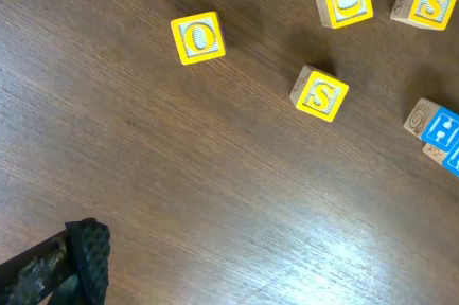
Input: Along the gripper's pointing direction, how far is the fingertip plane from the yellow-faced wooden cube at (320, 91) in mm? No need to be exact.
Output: 161
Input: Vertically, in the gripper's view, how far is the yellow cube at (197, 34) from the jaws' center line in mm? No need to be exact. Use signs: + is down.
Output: -20
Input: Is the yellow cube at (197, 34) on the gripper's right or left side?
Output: left
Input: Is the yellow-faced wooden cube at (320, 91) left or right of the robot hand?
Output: right
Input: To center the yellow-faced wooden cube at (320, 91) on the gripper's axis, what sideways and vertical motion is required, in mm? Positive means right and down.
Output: (32, 22)
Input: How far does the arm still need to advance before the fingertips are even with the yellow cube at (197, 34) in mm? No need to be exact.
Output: 158
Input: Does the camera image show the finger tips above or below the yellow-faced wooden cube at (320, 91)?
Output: below
